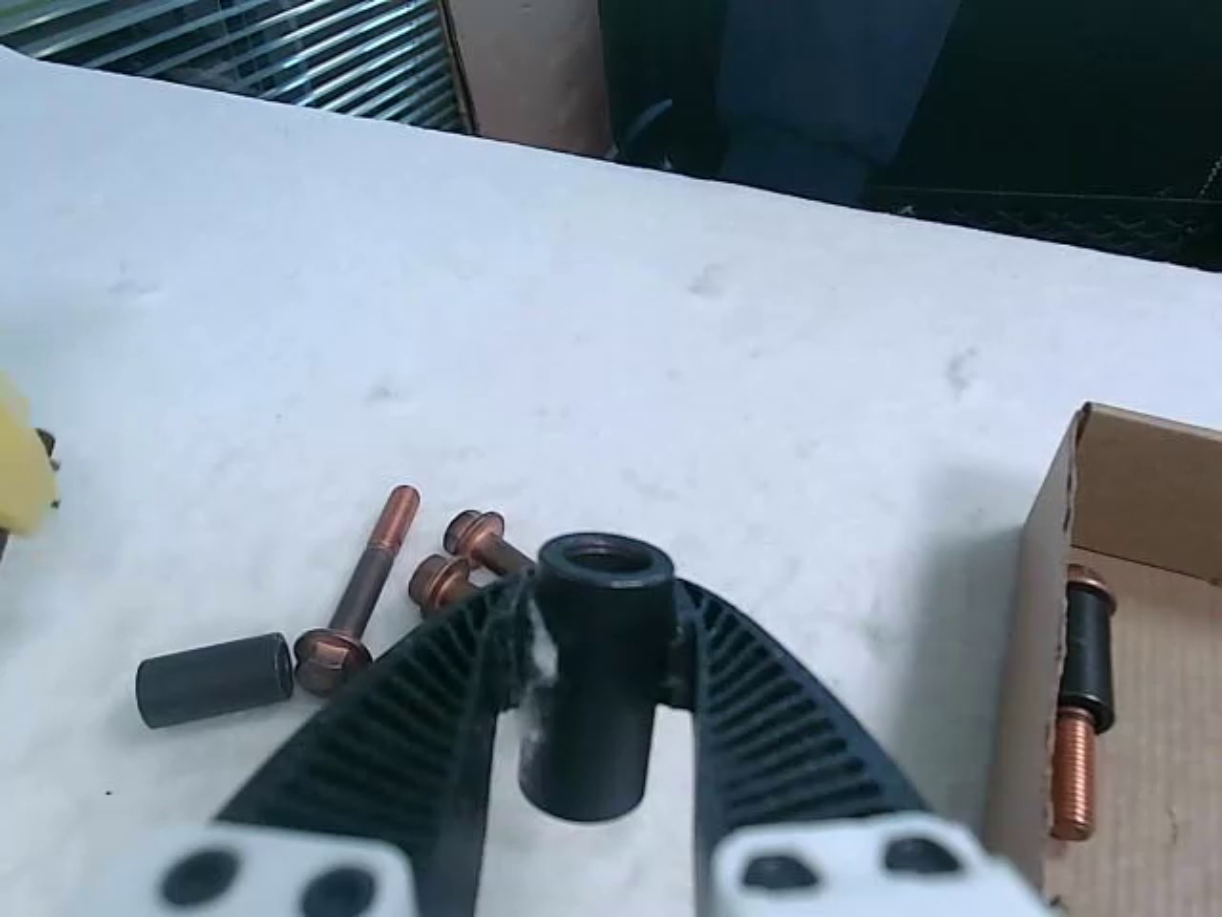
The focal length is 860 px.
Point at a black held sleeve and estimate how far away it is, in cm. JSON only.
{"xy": [596, 660], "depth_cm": 12.2}
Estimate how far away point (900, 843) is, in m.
0.08
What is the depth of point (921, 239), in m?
0.41
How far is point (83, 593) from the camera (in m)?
0.25
